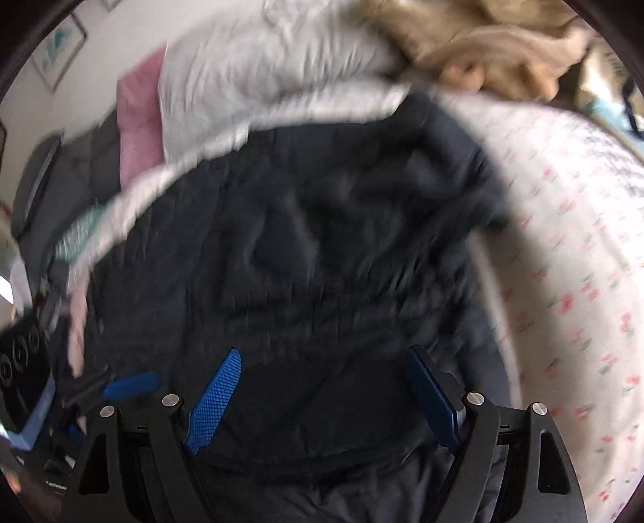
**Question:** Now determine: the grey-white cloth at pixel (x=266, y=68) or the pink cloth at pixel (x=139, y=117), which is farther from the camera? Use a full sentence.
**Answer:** Between the grey-white cloth at pixel (x=266, y=68) and the pink cloth at pixel (x=139, y=117), the object deeper in the scene is the pink cloth.

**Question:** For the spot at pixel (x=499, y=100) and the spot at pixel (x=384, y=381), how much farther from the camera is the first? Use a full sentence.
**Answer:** From the camera, the spot at pixel (x=499, y=100) is more distant than the spot at pixel (x=384, y=381) by 100 mm.

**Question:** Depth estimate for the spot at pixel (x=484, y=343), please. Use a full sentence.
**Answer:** The range from the camera to the spot at pixel (x=484, y=343) is 139 mm.

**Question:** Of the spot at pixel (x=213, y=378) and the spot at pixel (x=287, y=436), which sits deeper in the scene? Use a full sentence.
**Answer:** As for the spot at pixel (x=213, y=378) and the spot at pixel (x=287, y=436), the farther away is the spot at pixel (x=287, y=436).

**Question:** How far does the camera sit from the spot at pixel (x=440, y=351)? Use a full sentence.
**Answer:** From the look of it, the spot at pixel (x=440, y=351) is 146 mm from the camera.

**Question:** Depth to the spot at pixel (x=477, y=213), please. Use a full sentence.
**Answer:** The spot at pixel (x=477, y=213) has a depth from the camera of 153 mm.

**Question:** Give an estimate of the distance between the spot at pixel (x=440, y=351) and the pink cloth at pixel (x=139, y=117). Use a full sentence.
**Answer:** A string stretched from the spot at pixel (x=440, y=351) to the pink cloth at pixel (x=139, y=117) would measure 1218 mm.

